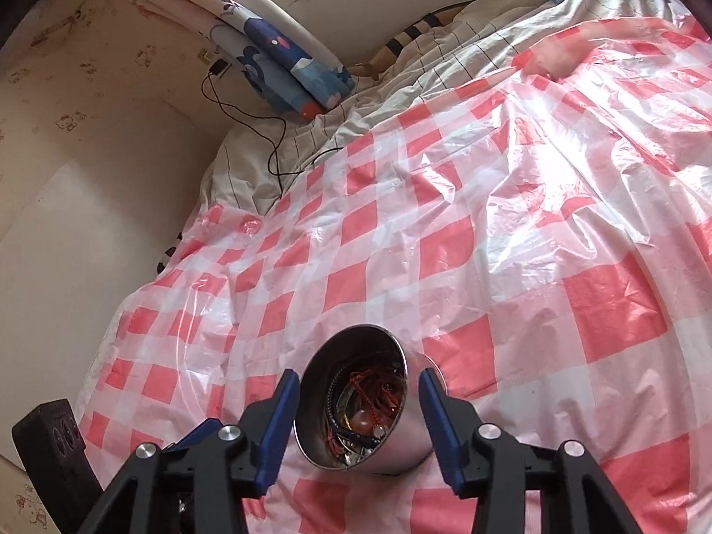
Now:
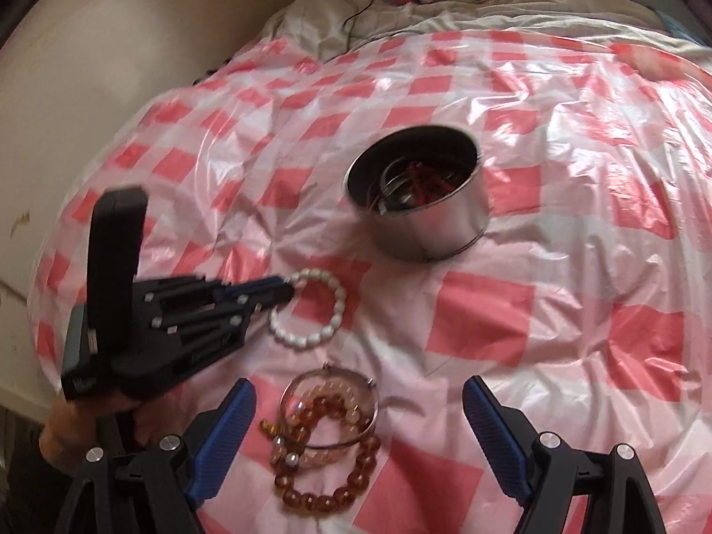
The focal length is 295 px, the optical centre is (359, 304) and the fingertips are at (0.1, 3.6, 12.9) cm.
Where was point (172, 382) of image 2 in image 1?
out of view
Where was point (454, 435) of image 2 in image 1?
out of view
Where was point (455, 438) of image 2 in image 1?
out of view
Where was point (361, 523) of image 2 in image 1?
out of view
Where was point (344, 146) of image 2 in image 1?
[296, 343]
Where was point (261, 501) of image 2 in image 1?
out of view
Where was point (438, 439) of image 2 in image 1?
out of view
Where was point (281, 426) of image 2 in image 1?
out of view
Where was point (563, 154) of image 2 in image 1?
[511, 284]
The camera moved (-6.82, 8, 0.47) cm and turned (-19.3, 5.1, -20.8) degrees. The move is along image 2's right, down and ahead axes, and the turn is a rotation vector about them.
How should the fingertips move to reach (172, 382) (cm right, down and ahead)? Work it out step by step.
In image 1: out of view, so can't triangulate
Depth ≈ 12.5 cm
Right of the camera ≈ -9.6 cm
Down from the camera ≈ 3.9 cm
From the fingertips = (right, down, depth) - fingertips = (-9.6, 3.9, 12.5) - (0.1, 3.6, 12.9) = (-9.7, 0.3, -0.4) cm
If I closed now, would that point be between the fingertips? no
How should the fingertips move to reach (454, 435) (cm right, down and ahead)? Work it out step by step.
In image 1: out of view, so can't triangulate
Depth ≈ 12.5 cm
Right of the camera ≈ 4.5 cm
Down from the camera ≈ 6.2 cm
From the fingertips = (right, down, depth) - fingertips = (4.5, 6.2, 12.5) - (0.1, 3.6, 12.9) = (4.4, 2.6, -0.4) cm
If I closed now, would that point be between the fingertips? no
